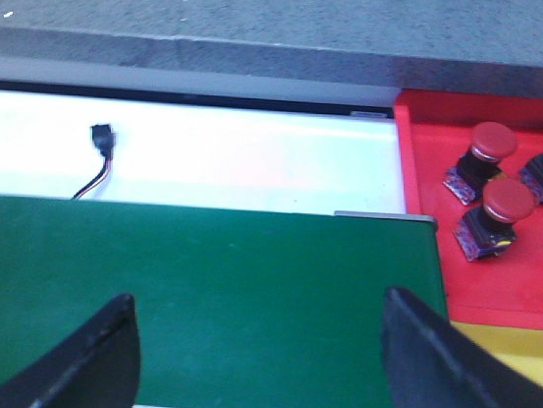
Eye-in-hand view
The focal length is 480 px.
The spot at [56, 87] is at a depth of 54 cm.
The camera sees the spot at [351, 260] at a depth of 35 cm.
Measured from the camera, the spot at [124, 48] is 46 cm away.
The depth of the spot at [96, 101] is 53 cm.
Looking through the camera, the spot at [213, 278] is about 34 cm away.
